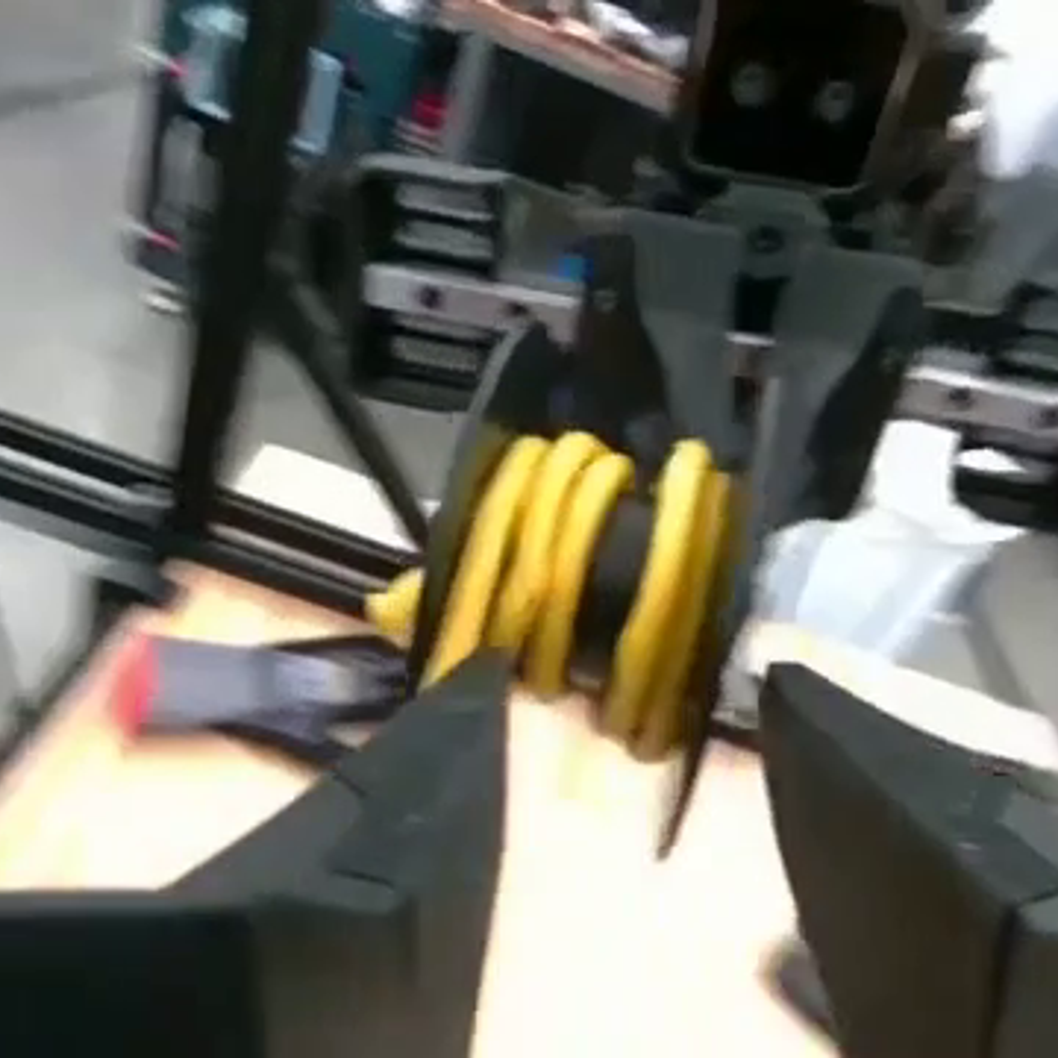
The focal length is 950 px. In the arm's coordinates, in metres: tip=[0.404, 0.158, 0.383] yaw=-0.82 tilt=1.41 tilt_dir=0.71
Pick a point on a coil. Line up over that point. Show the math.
Coil: at (577, 574)
Where the gripper would land: below the image
Error right in the image ≈ -0.010 m
Error up in the image ≈ 0.011 m
Image right, in the arm's axes = (cos(yaw), sin(yaw)) = (cos(-0.82), sin(-0.82)) = (0.682, -0.731)
Image up, in the arm's axes = (-sin(yaw), cos(yaw)) = (0.731, 0.682)
Move = error right × image right + error up × image up = -0.010 × (0.682, -0.731) + 0.011 × (0.731, 0.682) = (0.001, 0.015) m
Goal = tip + move = (0.404, 0.158) + (0.001, 0.015) = (0.405, 0.173) m
Length of the move = √(0.001² + 0.015²) = 0.015 m
Lined up before the move (within 0.02 m)? 0.015 < 0.02, so yes
